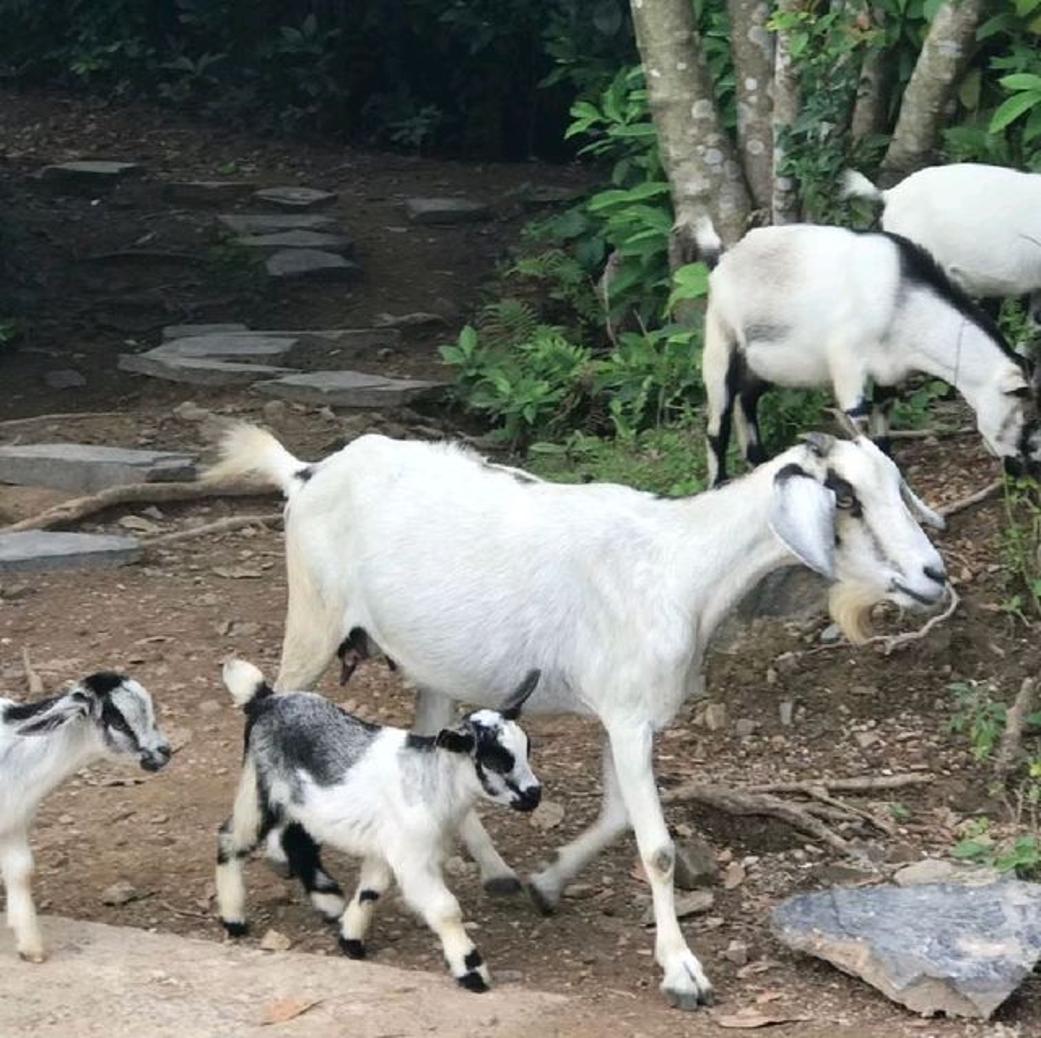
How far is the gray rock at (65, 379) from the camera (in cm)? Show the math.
Edge pixels: (45, 382), (85, 378)
Physical size ≈ 21.4 cm
Size in the image = sqrt((85 - 45)^2 + (382 - 378)^2) = 40 px
Focal length ≈ 1970 px
Distance = focal length * physical size / size in the image = 1970 * 21.4 / 40 = 1054.0 cm
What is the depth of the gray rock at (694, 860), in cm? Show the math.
Edge pixels: (694, 836), (694, 889)
Physical size ≈ 14.3 cm
Size in the image = 889 - 836 = 53 px
Distance = focal length * physical size / size in the image = 1970 * 14.3 / 53 = 531.5 cm
